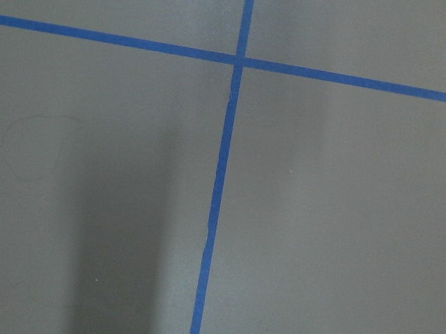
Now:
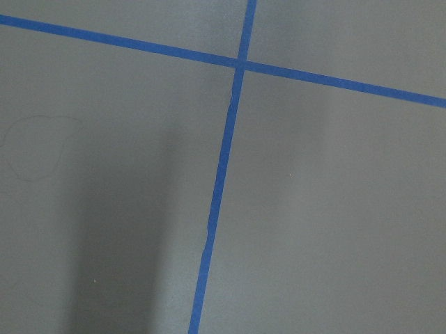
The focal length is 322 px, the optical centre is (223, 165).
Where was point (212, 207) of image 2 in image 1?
[212, 205]
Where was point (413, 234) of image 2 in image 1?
[414, 229]
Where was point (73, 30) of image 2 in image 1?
[70, 29]
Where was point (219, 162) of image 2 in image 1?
[219, 160]
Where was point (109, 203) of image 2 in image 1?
[110, 202]
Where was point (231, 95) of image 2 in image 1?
[230, 92]
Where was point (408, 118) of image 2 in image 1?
[408, 113]
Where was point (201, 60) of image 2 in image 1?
[199, 57]
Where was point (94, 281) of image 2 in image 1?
[96, 280]
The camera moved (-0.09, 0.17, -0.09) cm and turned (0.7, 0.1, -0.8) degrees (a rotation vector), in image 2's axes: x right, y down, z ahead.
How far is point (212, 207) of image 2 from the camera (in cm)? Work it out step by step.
Match in image 1: (212, 205)
Lens distortion: small
Corrected for the turn = (212, 205) rotated by (-0.7, -0.1, 0.8) degrees = (211, 209)
Disparity in y = 209 - 207 = 2 px, too small to triangulate
Estimated depth ≈ 34.6 cm
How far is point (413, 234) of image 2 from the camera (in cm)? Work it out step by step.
Match in image 1: (414, 229)
Lens distortion: small
Corrected for the turn = (414, 229) rotated by (-0.7, -0.1, 0.8) degrees = (413, 236)
Disparity in y = 236 - 234 = 2 px, too small to triangulate
Estimated depth ≈ 35.7 cm
